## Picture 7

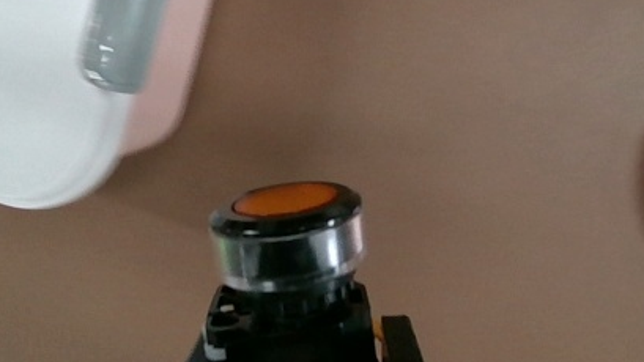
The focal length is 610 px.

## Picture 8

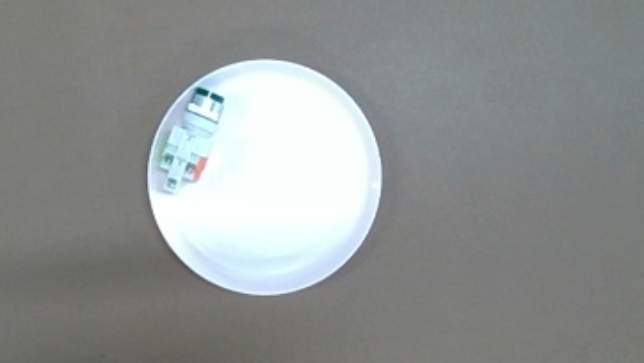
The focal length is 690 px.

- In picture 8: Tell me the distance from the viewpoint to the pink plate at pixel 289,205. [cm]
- Somewhere near 56 centimetres.
